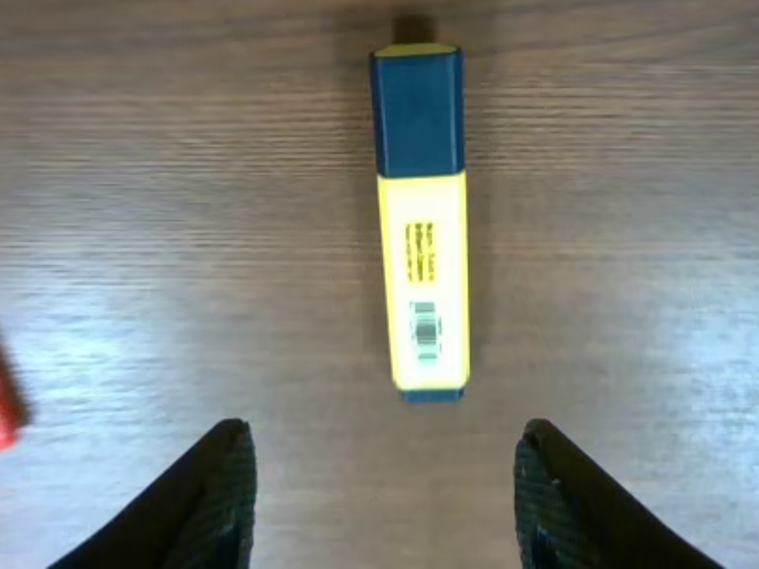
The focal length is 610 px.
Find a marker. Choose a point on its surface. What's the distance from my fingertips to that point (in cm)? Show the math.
Where the fingertips would meet: pixel (386, 448), depth ≈ 9.5 cm
Marker: pixel (414, 68), depth ≈ 15.6 cm
Ahead = object depth − fingertip depth = 15.6 − 9.5 = 6.1 cm
Right of the fingertips ≈ 0.6 cm
Down from the fingertips ≈ -7.6 cm
Total distance = √(ahead² + right² + down²) = √(6.1² + 0.6² + (-7.6)²) = 9.8 cm
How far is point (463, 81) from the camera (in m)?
0.17
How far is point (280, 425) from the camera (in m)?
0.23
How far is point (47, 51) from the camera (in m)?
0.17
